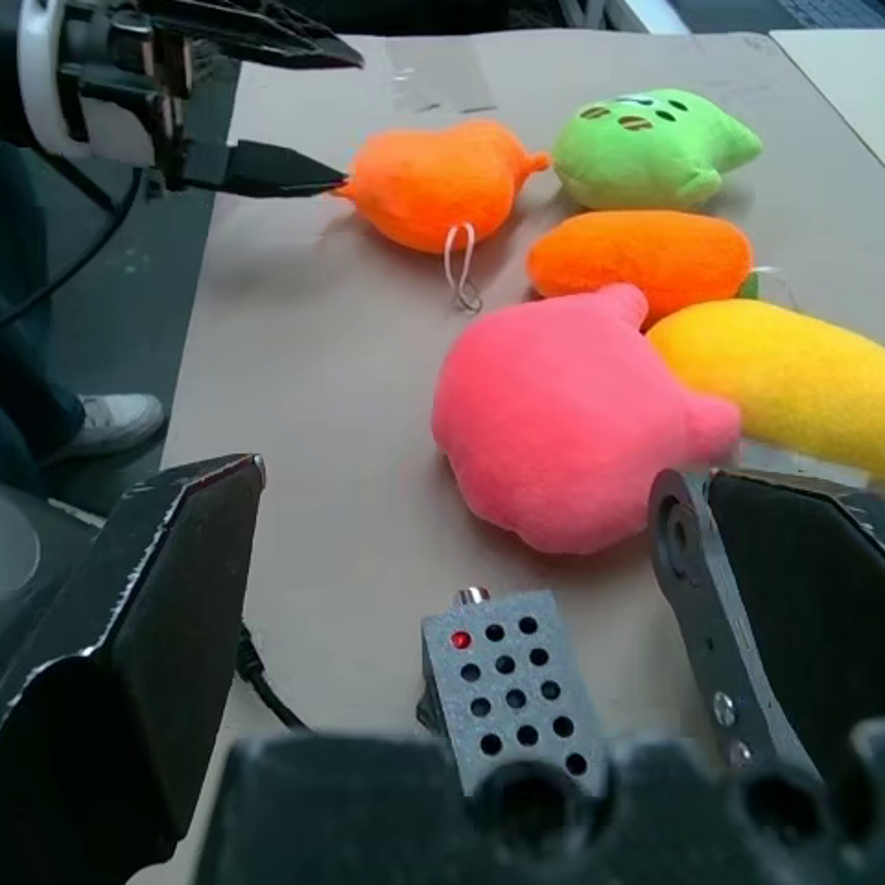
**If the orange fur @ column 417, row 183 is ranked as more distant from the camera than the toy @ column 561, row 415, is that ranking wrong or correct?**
Correct.

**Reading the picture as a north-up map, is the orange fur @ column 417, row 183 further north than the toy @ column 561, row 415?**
Yes.

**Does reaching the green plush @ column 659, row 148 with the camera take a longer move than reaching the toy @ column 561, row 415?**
Yes.

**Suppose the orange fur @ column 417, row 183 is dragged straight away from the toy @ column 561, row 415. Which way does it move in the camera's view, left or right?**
Left.

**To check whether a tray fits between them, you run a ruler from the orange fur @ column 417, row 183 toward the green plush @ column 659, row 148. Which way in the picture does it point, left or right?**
Right.

